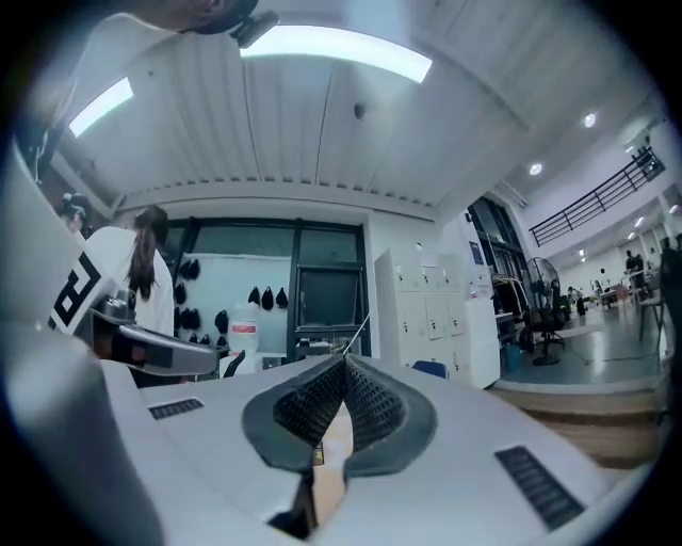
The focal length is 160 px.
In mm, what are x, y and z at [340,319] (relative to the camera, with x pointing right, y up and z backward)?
(-34, -755, -2570)

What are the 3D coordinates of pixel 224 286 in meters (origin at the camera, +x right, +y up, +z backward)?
(-1.859, -0.209, -2.206)

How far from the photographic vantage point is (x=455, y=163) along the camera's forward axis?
6.498 feet

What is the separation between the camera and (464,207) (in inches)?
95.68

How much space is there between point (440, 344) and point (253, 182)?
3534 mm

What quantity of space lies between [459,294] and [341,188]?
2.47 metres

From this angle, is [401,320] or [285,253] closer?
[401,320]

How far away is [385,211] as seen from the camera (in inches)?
110.62

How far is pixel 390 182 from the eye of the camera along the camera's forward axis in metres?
2.50

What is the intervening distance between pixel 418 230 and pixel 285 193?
2.50 m

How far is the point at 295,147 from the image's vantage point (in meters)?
1.81

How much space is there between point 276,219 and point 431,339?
3.00 m

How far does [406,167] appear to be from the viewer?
2180 mm

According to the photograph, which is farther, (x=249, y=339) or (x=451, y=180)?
(x=451, y=180)

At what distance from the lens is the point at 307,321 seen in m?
2.44

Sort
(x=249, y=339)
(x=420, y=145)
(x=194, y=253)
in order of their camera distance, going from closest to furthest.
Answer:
(x=249, y=339) < (x=420, y=145) < (x=194, y=253)

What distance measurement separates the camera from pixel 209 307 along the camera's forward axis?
6.661 feet

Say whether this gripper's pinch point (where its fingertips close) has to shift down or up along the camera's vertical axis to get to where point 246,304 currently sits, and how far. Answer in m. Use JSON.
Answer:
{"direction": "down", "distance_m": 0.284}

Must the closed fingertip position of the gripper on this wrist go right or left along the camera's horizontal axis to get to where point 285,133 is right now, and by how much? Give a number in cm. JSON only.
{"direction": "left", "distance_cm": 71.7}

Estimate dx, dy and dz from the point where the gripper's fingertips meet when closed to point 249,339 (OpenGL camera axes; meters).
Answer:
(-0.939, -0.627, -1.343)

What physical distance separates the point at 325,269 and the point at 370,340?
131.7cm

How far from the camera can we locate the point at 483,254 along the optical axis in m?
3.35

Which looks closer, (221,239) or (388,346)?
(388,346)

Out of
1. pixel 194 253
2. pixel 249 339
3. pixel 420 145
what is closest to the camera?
pixel 249 339

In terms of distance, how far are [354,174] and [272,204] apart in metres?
1.40

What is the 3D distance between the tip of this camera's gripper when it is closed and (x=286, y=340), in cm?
235.5

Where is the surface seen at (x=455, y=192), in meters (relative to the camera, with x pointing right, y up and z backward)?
(2.145, 1.531, -2.513)
